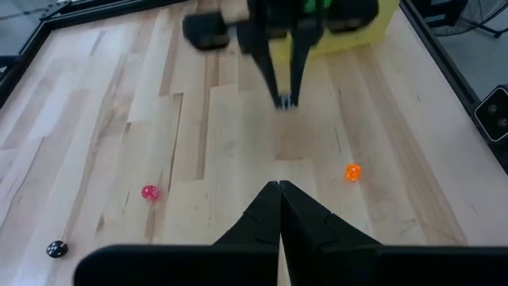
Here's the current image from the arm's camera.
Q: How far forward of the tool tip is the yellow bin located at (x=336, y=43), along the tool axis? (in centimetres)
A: 30.9 cm.
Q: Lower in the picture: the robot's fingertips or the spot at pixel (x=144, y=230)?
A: The spot at pixel (x=144, y=230).
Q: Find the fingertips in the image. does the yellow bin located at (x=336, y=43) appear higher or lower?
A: Higher.
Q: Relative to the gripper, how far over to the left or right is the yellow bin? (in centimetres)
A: Right 10.6 cm.
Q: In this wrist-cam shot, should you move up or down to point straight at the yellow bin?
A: Up.
